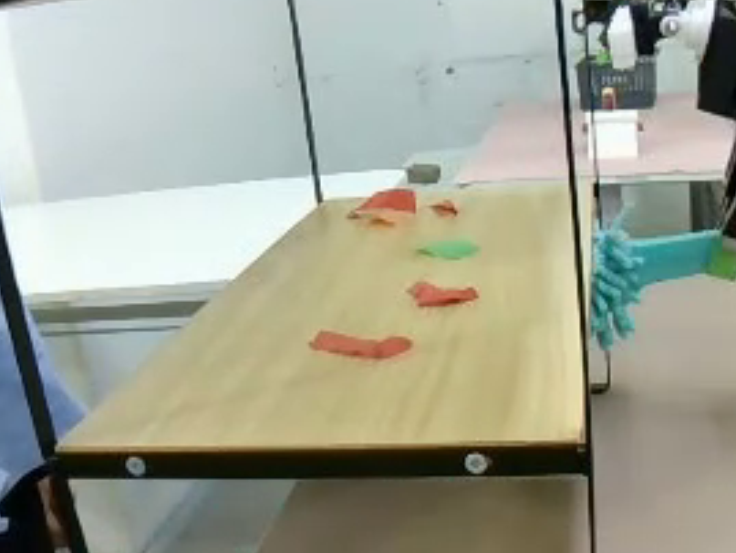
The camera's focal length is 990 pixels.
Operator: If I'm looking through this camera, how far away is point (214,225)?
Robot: 142.8 cm
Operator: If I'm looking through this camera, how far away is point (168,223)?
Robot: 149.4 cm
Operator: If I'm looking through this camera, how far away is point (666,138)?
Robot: 210.6 cm
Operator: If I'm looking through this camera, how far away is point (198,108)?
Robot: 263.9 cm
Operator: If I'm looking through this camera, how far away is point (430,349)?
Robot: 41.5 cm
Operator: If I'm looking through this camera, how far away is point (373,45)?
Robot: 352.8 cm
